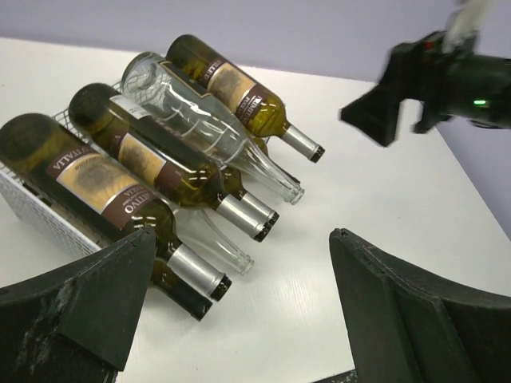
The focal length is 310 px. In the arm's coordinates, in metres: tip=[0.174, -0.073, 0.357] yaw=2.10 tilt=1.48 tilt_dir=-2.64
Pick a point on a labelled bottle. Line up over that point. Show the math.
Labelled bottle: at (123, 129)
Spot straight below the gripper: (174, 347)
Offset right in the image ~ -0.108 m
Offset up in the image ~ 0.206 m
Image right, in the arm's axes = (cos(yaw), sin(yaw)) = (cos(2.10), sin(2.10)) = (-0.505, 0.863)
Image up, in the arm's axes = (-sin(yaw), cos(yaw)) = (-0.863, -0.505)
Move = offset right * image right + offset up * image up = -0.108 * (-0.505, 0.863) + 0.206 * (-0.863, -0.505) = (-0.123, -0.197) m
Target = tip + move = (0.174, -0.073) + (-0.123, -0.197) = (0.051, -0.270) m
Length of the move = sqrt((-0.123)**2 + (-0.197)**2) = 0.232 m
Lined up before moving (within 0.02 m)? 0.232 >= 0.02, so no
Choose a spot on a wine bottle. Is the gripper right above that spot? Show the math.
Wine bottle: at (81, 179)
Spot straight below the gripper: (174, 347)
Offset right in the image ~ -0.128 m
Offset up in the image ~ 0.121 m
Image right, in the arm's axes = (cos(yaw), sin(yaw)) = (cos(2.10), sin(2.10)) = (-0.505, 0.863)
Image up, in the arm's axes = (-sin(yaw), cos(yaw)) = (-0.863, -0.505)
Move = offset right * image right + offset up * image up = -0.128 * (-0.505, 0.863) + 0.121 * (-0.863, -0.505) = (-0.040, -0.172) m
Target = tip + move = (0.174, -0.073) + (-0.040, -0.172) = (0.134, -0.245) m
Length of the move = sqrt((-0.040)**2 + (-0.172)**2) = 0.177 m
Lined up (within 0.02 m)? 0.177 >= 0.02, so no
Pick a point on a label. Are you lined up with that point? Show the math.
Label: at (110, 191)
Spot straight below the gripper: (174, 347)
Offset right in the image ~ -0.097 m
Offset up in the image ~ 0.113 m
Image right, in the arm's axes = (cos(yaw), sin(yaw)) = (cos(2.10), sin(2.10)) = (-0.505, 0.863)
Image up, in the arm's axes = (-sin(yaw), cos(yaw)) = (-0.863, -0.505)
Move = offset right * image right + offset up * image up = -0.097 * (-0.505, 0.863) + 0.113 * (-0.863, -0.505) = (-0.049, -0.141) m
Target = tip + move = (0.174, -0.073) + (-0.049, -0.141) = (0.125, -0.214) m
Length of the move = sqrt((-0.049)**2 + (-0.141)**2) = 0.149 m
Lined up (within 0.02 m)? 0.149 >= 0.02, so no
